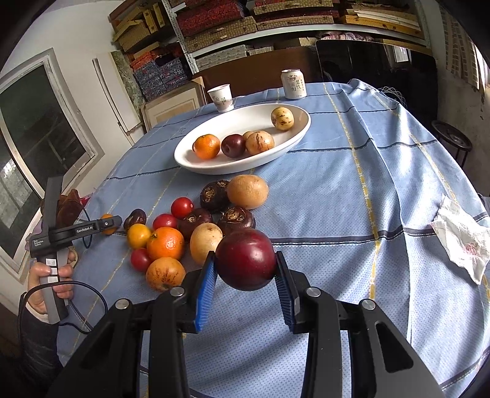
(1) Which has less clearance from the photo's bottom edge, the dark red plum or the mandarin @ [207, 146]? Return JSON.
Solution: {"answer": "the dark red plum"}
(2) Taking the top-left corner as the origin, which would have the maximum y pixel coordinate, the mandarin @ [207, 146] or the dark red plum? Return JSON.
Solution: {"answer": "the dark red plum"}
